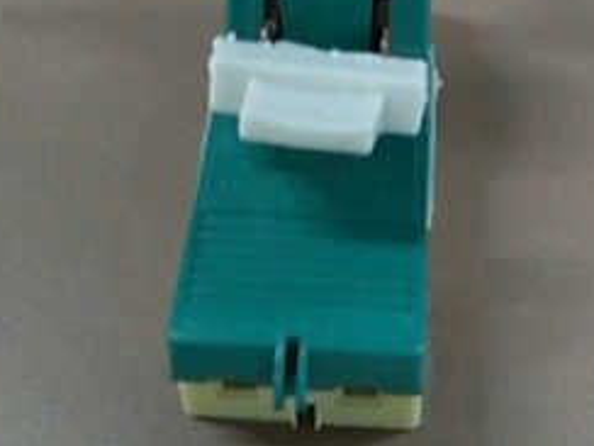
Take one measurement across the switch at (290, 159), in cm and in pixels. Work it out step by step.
Real span ≈ 4.3 cm
Opposite edges: (200, 156), (433, 166)
Apparent span = sqrt((433 - 200)^2 + (166 - 156)^2) = 233 px
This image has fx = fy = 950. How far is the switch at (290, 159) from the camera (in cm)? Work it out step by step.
Distance from the camera = focal length * real span / apparent span = 950 * 4.3 / 233 = 17.5 cm
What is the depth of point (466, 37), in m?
0.244
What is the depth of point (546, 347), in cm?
18.7
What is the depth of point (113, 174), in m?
0.214
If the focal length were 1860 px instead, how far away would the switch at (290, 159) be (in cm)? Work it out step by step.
Distance from the camera = focal length * real span / apparent span = 1860 * 4.3 / 233 = 34.3 cm
